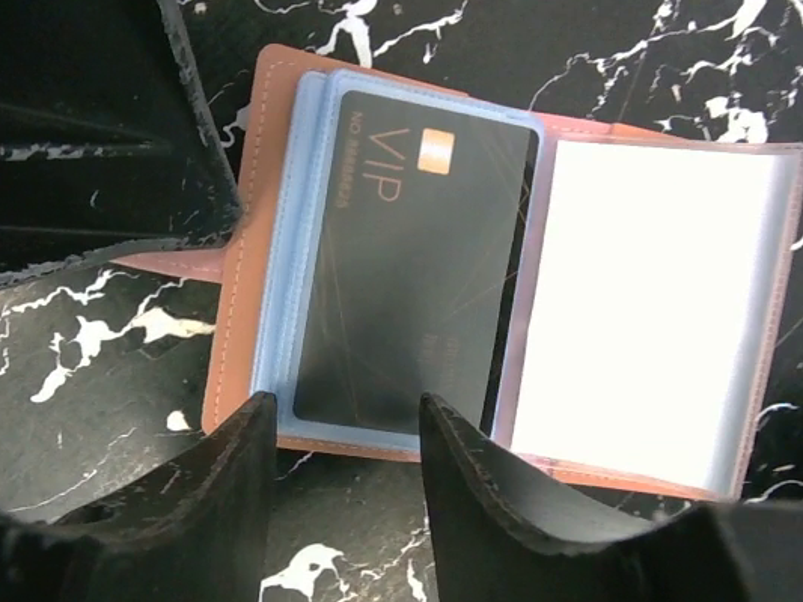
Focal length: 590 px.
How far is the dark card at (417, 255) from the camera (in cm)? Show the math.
Real span ≈ 8.4 cm
Edges: (390, 429), (441, 111)
Apparent span = sqrt((441 - 390)^2 + (429 - 111)^2) = 322 px
Distance from the camera = focal length * real span / apparent span = 590 * 8.4 / 322 = 15.4 cm
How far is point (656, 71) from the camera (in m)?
0.180
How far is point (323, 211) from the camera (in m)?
0.150
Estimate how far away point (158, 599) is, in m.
0.056
